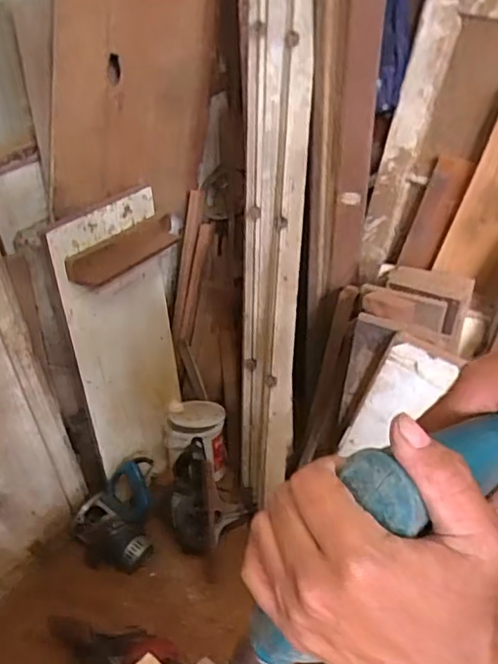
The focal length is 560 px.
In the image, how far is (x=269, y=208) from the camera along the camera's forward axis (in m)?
1.48

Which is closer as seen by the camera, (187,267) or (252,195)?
(252,195)

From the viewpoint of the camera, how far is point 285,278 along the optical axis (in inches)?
58.49

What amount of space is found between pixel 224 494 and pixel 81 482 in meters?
0.42

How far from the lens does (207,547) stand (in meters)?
1.54

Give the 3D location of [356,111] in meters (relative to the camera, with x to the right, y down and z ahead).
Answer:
(0.274, -0.575, 1.584)

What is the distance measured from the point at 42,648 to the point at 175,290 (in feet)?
3.52

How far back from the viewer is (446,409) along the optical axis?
0.32m

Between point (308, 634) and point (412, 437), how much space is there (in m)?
0.10

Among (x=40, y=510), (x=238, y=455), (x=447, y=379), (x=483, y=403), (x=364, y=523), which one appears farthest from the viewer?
(x=238, y=455)

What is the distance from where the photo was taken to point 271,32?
1387 mm

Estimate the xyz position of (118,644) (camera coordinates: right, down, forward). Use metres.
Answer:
(-0.281, 0.677, 1.146)

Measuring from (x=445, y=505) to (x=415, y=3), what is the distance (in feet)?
4.90

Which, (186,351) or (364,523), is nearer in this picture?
(364,523)

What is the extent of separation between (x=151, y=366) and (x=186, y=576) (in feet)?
1.96

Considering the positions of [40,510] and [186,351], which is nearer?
[40,510]

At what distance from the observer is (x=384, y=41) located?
143.2 cm

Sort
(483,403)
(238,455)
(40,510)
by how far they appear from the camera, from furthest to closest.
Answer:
(238,455) → (40,510) → (483,403)

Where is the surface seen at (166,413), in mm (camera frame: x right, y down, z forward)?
(-257, 252, 1708)

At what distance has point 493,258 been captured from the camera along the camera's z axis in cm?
151.0

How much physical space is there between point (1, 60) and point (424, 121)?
3.354ft

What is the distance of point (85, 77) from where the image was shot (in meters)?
1.39

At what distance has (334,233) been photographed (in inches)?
65.78
